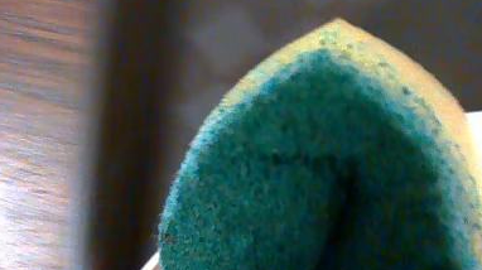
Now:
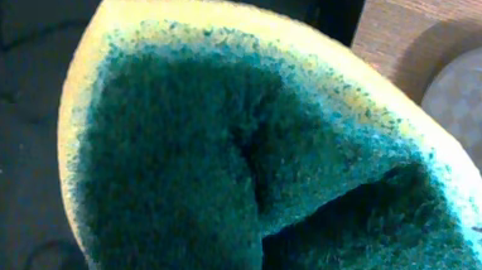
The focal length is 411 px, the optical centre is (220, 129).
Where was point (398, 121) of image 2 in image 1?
moved
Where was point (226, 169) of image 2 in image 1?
moved
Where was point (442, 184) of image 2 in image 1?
moved
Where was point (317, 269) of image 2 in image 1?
moved
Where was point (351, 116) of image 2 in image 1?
moved
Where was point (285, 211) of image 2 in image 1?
moved
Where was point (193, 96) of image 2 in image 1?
moved
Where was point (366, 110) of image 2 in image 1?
moved
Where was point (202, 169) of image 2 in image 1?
moved
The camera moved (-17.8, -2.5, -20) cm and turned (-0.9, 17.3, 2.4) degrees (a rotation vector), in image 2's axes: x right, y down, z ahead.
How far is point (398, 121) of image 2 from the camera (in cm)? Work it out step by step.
In image 1: it moved, so can't triangulate
Depth by eye ≈ 6.6 cm
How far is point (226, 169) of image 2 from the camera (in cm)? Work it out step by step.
In image 1: it moved, so can't triangulate
Depth by eye ≈ 6.9 cm
